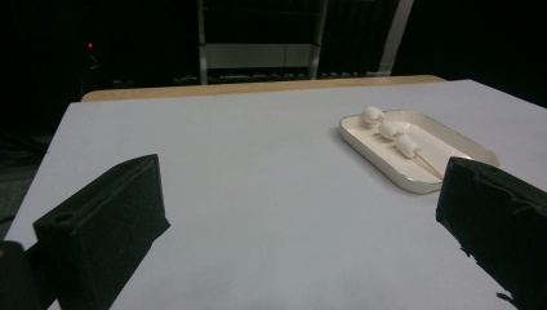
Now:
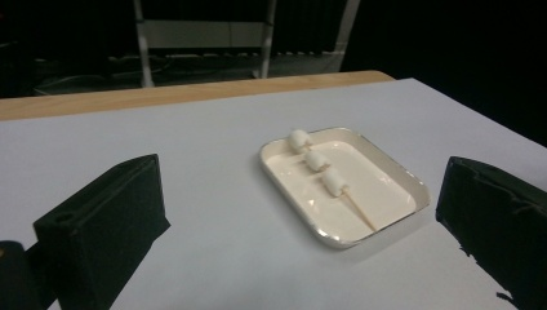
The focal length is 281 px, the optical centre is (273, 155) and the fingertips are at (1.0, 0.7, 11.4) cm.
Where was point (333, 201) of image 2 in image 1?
[407, 162]
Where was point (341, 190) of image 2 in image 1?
[414, 152]
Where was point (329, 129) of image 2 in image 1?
[397, 111]
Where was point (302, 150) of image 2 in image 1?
[376, 123]
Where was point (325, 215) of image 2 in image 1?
[403, 169]
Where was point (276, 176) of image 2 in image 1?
[358, 139]
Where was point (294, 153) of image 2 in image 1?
[367, 128]
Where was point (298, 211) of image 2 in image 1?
[380, 164]
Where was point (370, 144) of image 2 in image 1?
[436, 122]
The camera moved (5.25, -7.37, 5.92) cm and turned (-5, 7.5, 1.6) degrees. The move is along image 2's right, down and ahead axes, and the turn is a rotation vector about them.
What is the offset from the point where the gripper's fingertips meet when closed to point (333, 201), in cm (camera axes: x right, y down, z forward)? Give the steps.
Same point in image 1: (407, 162)
Lens distortion: small
Without the rotation = (407, 162) rotated by (5, -7.5, -1.6) degrees = (364, 135)
Parallax in y = 135 - 201 = -66 px
Pixels from centre = 135 - 155 = -20 px
Depth = (focal length * move down - pixels from centre * move ahead) / parallax = (281 * (-7.37) - (-20) * 5.92) / (-66) = (-2070.97 - (-118.4)) / (-66) = -1952.57 / (-66) = 29.6 cm
Right of the camera = (x - centre x) * depth / focal length = (333 - 273) * 29.6 / 281 = 6.3 cm
Down from the camera = (y - centre y) * depth / focal length = (201 - 155) * 29.6 / 281 = 4.8 cm
From the fingertips = (right, down, depth) - fingertips = (6.3, 4.8, 29.6) - (1.0, 0.7, 11.4) = (5.3, 4.1, 18.2) cm
Between the fingers? no
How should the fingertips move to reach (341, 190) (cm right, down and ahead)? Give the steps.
Same point in image 1: (414, 152)
Lens distortion: small
Without the rotation = (414, 152) rotated by (5, -7.5, -1.6) degrees = (371, 125)
Parallax in y = 125 - 190 = -65 px
Pixels from centre = 125 - 155 = -30 px
Depth = (focal length * move down - pixels from centre * move ahead) / parallax = (281 * (-7.37) - (-30) * 5.92) / (-65) = (-2070.97 - (-177.6)) / (-65) = -1893.37 / (-65) = 29.1 cm
Right of the camera = (x - centre x) * depth / focal length = (341 - 273) * 29.1 / 281 = 7.0 cm
Down from the camera = (y - centre y) * depth / focal length = (190 - 155) * 29.1 / 281 = 3.6 cm
From the fingertips = (right, down, depth) - fingertips = (7.0, 3.6, 29.1) - (1.0, 0.7, 11.4) = (6.0, 2.9, 17.7) cm
Between the fingers? no
